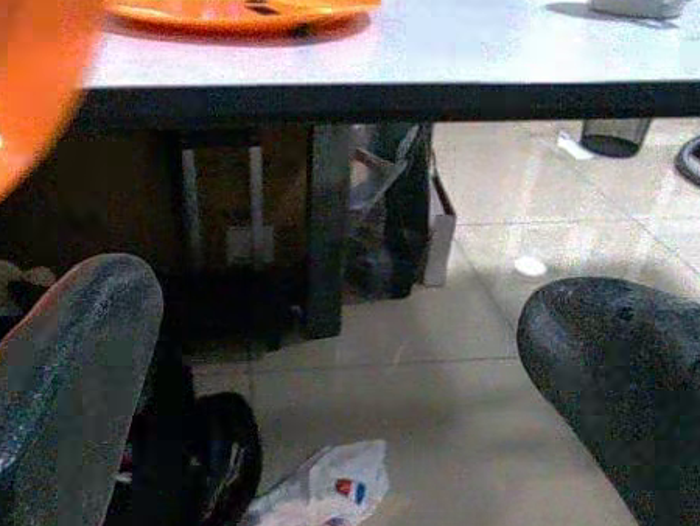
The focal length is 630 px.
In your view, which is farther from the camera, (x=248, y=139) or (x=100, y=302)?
(x=248, y=139)

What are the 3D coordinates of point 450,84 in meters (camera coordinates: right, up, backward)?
(0.054, 0.096, -0.345)

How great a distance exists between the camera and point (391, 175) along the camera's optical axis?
128.7 centimetres

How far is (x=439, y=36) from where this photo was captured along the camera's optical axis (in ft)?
1.49

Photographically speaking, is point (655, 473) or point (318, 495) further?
point (318, 495)

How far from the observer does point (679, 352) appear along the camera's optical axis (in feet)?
0.24

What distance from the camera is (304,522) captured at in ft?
3.00

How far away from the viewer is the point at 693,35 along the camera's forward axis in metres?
0.48

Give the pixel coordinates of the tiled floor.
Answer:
[464,438]

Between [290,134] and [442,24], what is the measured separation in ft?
2.37

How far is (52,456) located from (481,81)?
326mm

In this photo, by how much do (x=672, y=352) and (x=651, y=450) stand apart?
13 mm

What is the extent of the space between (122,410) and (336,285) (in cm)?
118.8

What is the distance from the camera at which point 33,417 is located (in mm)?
61

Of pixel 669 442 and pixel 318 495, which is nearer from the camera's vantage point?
pixel 669 442

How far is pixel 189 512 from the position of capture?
81.5 cm

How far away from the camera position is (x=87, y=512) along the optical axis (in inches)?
2.76

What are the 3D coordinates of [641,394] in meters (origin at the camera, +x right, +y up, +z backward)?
(0.035, -0.016, -0.079)
